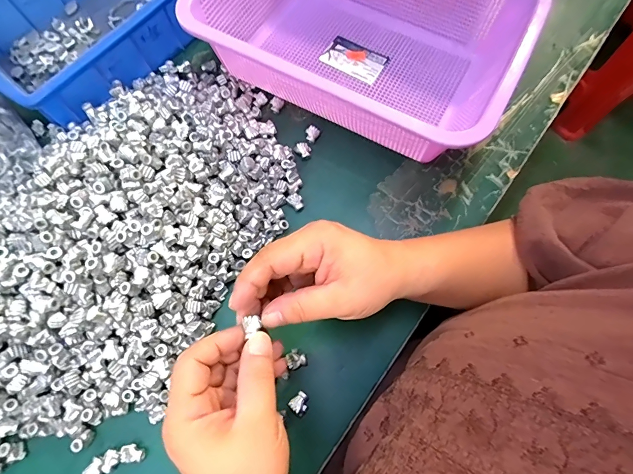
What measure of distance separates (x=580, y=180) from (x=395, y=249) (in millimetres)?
186

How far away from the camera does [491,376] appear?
19.8 centimetres

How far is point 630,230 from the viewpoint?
26.7cm

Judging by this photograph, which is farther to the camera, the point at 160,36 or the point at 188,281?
the point at 160,36

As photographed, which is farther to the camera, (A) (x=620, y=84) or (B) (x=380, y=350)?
(A) (x=620, y=84)

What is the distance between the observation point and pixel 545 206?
0.993 ft

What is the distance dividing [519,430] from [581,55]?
1.432ft

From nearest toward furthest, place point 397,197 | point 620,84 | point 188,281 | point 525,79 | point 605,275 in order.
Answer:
point 605,275 < point 188,281 < point 397,197 < point 525,79 < point 620,84

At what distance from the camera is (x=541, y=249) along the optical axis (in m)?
0.27

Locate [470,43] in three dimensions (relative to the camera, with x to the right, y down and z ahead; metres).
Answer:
(0.170, -0.215, 0.407)

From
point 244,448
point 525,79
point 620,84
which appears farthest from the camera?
point 620,84

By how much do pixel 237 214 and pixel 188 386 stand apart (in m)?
0.17

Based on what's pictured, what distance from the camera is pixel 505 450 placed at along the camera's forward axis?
17.4 cm

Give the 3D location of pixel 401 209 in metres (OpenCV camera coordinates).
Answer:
(0.085, -0.028, 0.366)

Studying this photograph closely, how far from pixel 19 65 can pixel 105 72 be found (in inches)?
5.41

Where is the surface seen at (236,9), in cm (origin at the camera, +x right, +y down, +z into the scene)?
(-8.5, -23.9, 38.7)

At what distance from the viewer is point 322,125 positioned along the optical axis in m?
0.39

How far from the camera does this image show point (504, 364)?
19.8 cm

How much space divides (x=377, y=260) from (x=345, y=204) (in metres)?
0.14

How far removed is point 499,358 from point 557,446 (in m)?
0.05

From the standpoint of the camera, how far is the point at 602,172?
3.990ft

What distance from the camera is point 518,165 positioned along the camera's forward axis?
0.38 m

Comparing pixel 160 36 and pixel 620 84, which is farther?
pixel 620 84
